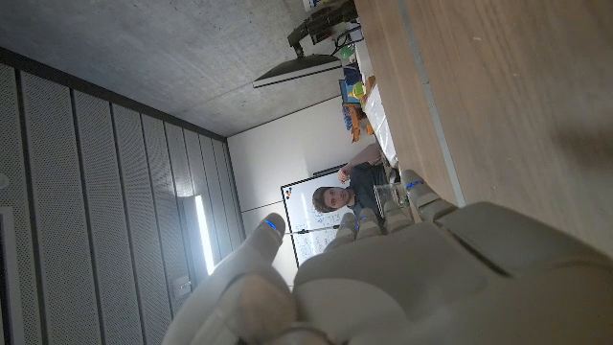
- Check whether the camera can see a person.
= Yes
